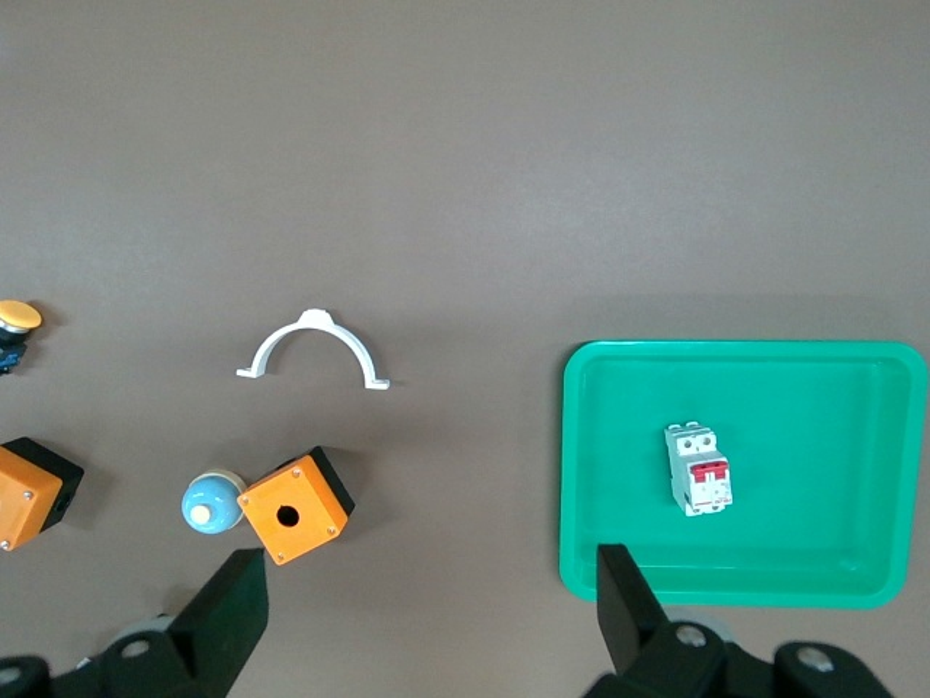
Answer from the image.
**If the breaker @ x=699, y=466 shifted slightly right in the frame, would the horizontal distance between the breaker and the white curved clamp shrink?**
no

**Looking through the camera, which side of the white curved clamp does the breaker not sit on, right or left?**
left

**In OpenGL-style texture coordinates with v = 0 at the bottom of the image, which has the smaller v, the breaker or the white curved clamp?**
the breaker

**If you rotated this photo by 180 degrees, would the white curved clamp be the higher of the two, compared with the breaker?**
no

